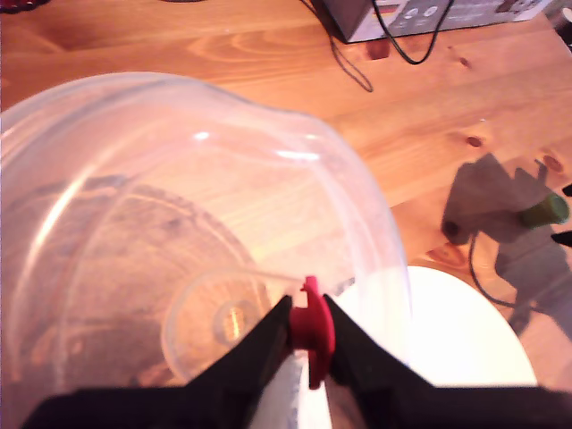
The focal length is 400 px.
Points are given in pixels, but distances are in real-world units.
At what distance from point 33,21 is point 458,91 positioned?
384 mm

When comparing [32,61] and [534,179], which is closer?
[32,61]

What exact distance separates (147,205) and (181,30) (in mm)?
161

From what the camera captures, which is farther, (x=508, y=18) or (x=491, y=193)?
(x=508, y=18)

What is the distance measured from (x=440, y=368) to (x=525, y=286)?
0.439 feet

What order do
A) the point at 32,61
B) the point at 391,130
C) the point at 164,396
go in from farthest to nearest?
the point at 391,130, the point at 32,61, the point at 164,396

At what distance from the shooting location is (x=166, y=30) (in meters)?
0.322

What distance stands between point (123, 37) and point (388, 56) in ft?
0.805

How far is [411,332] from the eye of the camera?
0.995ft

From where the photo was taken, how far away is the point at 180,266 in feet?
0.832

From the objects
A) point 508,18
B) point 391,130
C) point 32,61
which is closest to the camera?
point 32,61

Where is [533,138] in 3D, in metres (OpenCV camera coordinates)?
(0.261, -0.093, 0.449)

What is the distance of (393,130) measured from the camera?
37.7 centimetres

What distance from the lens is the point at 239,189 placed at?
0.944 feet

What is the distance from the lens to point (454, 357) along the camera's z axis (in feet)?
1.024

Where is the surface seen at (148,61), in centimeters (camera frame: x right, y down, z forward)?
(-11.1, -12.2, 30.7)

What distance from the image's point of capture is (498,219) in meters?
0.389

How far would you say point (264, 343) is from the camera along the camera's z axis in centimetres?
9.7

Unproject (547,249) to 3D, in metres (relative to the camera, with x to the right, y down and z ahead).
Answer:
(0.247, 0.027, 0.400)

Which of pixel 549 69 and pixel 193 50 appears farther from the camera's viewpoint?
pixel 549 69

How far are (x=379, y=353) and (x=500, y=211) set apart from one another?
1.156ft

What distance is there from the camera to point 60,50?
0.285m

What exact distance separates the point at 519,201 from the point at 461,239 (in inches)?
3.72
